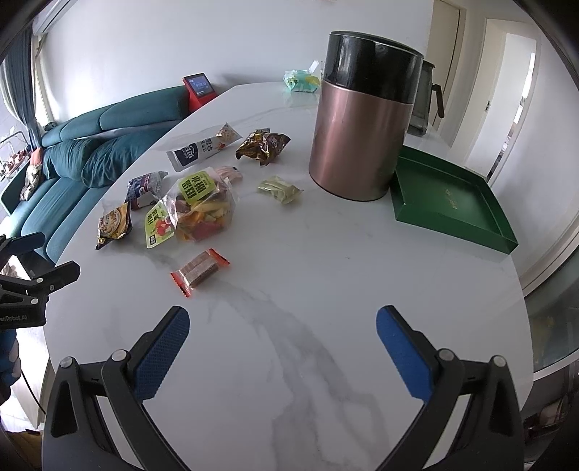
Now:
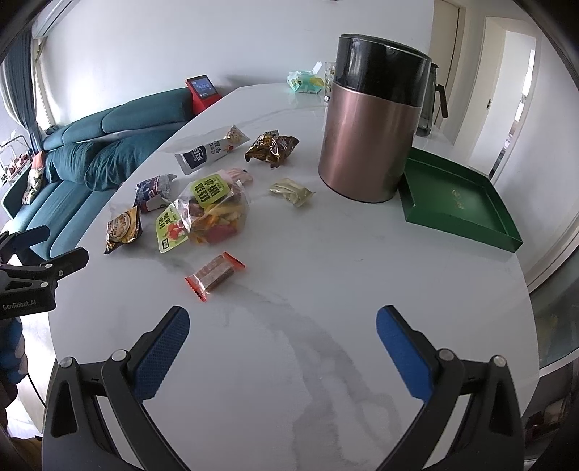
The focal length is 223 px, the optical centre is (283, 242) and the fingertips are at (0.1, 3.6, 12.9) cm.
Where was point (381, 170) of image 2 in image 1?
[371, 168]
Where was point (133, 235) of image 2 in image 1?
[123, 231]
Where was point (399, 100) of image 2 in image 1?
[389, 97]
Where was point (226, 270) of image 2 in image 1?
[210, 266]
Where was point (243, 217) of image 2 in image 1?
[229, 214]
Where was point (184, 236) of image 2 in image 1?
[170, 232]
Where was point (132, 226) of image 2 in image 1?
[122, 222]
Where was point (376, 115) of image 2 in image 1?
[366, 112]
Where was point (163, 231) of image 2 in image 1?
[151, 227]
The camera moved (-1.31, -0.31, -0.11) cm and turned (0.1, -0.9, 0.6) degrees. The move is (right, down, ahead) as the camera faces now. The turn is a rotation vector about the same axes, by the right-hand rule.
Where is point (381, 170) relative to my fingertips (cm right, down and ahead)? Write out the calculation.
Match in image 1: (371, 168)
Lens distortion: too large to triangulate
Estimated depth ~ 28.6 cm
Right of the camera ~ 14.0 cm
Down from the camera ~ -10.3 cm
From the fingertips = (right, down, depth) - fingertips = (14.0, -10.3, 28.6) - (0.1, 3.6, 12.9) = (13.9, -13.9, 15.7) cm
Between the fingers? no
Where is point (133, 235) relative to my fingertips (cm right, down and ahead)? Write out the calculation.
Match in image 1: (123, 231)
Lens distortion: too large to triangulate
Estimated depth ~ 25.4 cm
Right of the camera ~ -20.4 cm
Down from the camera ~ -1.0 cm
From the fingertips = (right, down, depth) - fingertips = (-20.4, -1.0, 25.4) - (0.1, 3.6, 12.9) = (-20.5, -4.6, 12.5) cm
Between the fingers? no
